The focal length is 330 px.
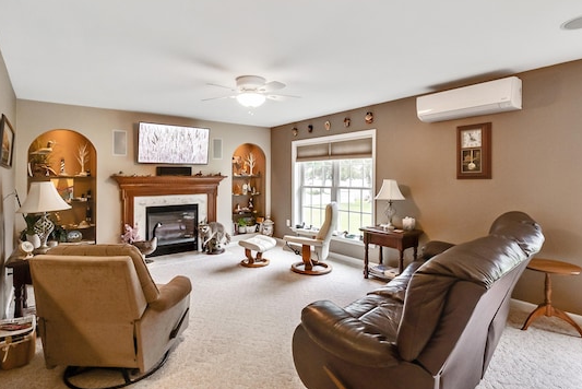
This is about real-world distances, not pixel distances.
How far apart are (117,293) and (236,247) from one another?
13.8 ft

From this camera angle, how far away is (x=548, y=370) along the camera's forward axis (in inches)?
93.1

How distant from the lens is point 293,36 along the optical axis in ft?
8.06

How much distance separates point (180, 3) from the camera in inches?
78.6

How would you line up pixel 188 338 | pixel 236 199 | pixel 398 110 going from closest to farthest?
pixel 188 338, pixel 398 110, pixel 236 199

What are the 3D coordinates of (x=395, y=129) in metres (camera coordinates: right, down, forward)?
(1.46, -0.91, 4.53)

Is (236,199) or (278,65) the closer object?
(278,65)

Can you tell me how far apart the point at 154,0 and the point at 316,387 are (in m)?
2.56

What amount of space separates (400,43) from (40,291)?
310cm

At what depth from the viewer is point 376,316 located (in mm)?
2195

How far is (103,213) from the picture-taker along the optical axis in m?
5.09

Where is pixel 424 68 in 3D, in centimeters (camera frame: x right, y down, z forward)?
(131, -125, 318)

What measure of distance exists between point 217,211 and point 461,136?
436cm

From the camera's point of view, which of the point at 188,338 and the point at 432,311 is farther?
the point at 188,338

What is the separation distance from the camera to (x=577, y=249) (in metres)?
3.04

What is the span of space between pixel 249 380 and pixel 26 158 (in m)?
4.39

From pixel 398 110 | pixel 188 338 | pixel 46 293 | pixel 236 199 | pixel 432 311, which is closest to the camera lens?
pixel 432 311

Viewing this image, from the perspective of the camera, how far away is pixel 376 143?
189 inches

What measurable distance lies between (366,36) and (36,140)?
4986mm

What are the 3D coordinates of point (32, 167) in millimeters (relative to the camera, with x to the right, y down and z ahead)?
(-3680, -386, 4648)

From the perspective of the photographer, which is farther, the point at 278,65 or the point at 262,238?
the point at 262,238

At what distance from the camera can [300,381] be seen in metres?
2.26

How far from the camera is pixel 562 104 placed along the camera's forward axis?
3058mm
